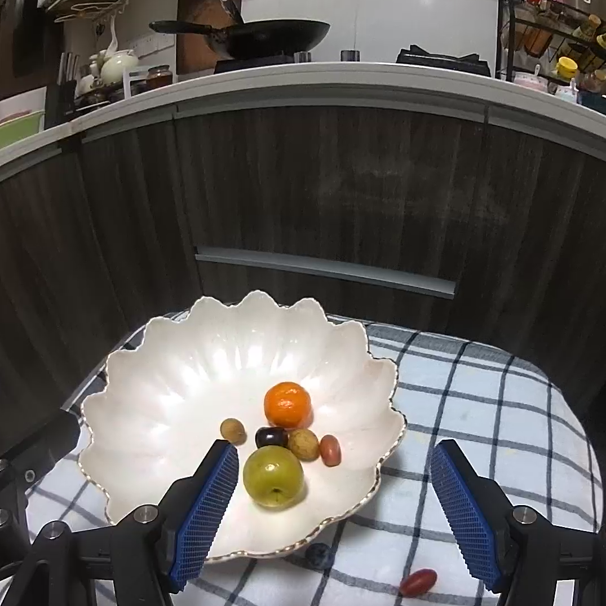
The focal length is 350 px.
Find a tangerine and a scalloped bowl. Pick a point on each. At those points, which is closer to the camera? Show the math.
Tangerine: pixel (288, 405), depth ≈ 30.2 cm
Scalloped bowl: pixel (172, 380), depth ≈ 34.3 cm
Depths: 30.2 < 34.3
Closer to the camera: tangerine
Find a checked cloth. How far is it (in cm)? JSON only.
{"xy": [488, 414], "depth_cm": 33.6}
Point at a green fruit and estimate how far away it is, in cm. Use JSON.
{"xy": [272, 477], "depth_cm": 24.1}
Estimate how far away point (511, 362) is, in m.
0.387
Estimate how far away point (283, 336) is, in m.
0.376
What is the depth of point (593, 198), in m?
0.423
